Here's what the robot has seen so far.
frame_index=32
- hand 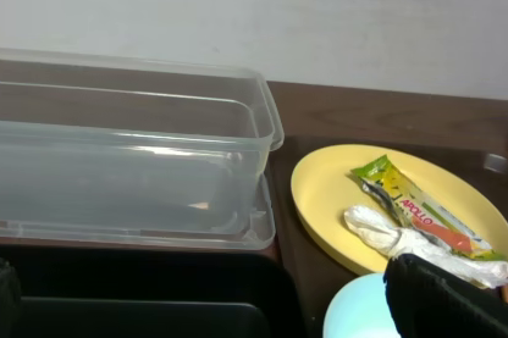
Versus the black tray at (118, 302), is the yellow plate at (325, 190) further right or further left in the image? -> right
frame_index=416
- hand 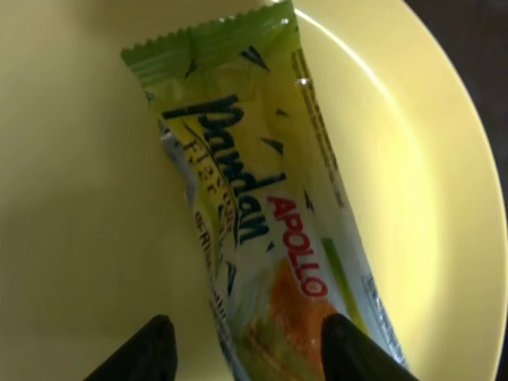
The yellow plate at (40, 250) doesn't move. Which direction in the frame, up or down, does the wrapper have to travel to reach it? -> down
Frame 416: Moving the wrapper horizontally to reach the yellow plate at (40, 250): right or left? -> left
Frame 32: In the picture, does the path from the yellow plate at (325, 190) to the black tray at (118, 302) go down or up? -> down
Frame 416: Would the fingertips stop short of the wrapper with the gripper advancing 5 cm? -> No.
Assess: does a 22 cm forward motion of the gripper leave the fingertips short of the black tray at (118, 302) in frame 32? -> No.
